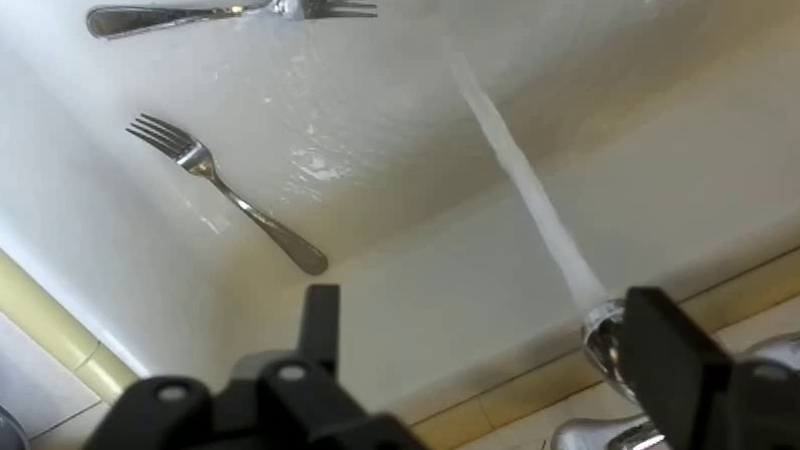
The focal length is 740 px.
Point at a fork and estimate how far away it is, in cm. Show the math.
Location: (152, 130)
Edges: (138, 116), (327, 266)
Size in pixels = sqrt((327 - 138)**2 + (266 - 116)**2) = 241 px
Real size ~ 20.6 cm
Distance = focal length * real size / size in pixels = 740 * 20.6 / 241 = 63.3 cm
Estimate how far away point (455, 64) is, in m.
0.56
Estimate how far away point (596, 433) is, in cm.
37.1
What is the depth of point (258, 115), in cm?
58.3
